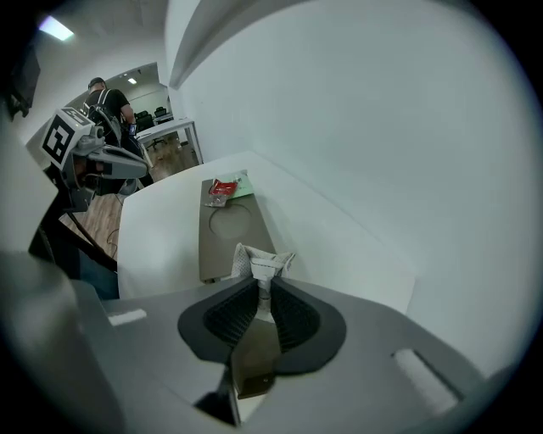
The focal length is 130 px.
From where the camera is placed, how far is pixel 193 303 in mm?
57

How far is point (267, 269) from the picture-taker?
0.349 ft

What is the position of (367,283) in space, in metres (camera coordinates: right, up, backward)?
(0.210, -0.147, -0.216)

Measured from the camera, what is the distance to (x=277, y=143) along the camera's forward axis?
438 millimetres

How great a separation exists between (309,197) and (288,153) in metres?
0.174

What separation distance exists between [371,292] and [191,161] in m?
2.798

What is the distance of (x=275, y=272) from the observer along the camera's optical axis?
106mm

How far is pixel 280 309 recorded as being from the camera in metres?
0.090

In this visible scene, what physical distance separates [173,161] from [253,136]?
2.561 m

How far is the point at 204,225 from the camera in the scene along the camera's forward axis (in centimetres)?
21.2

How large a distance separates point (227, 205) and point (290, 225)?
153 millimetres

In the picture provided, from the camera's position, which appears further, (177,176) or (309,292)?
(177,176)

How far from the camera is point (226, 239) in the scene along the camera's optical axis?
0.200 meters

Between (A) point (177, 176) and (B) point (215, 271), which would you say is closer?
(B) point (215, 271)

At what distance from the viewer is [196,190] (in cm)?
37.7

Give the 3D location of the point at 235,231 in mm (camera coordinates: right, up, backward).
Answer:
(-58, -29, -212)

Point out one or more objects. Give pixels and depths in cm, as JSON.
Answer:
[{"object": "white crumpled packet", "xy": [267, 260], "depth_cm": 11.0}]

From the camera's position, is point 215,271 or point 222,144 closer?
point 215,271
